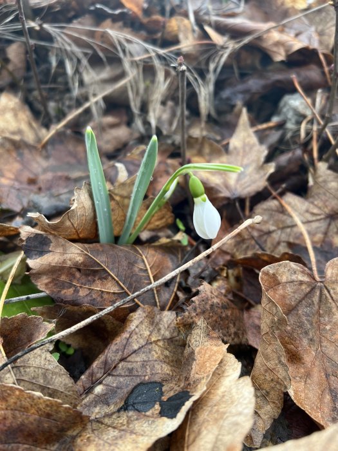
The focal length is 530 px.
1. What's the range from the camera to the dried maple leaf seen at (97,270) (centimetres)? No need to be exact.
About 22 cm
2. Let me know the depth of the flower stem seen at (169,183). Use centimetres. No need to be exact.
About 22 cm
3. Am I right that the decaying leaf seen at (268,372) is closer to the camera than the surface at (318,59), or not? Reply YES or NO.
YES
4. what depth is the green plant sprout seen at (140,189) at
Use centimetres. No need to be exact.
About 23 cm
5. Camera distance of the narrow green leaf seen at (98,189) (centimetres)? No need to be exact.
About 22 cm
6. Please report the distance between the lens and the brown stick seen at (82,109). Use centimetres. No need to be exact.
About 31 cm
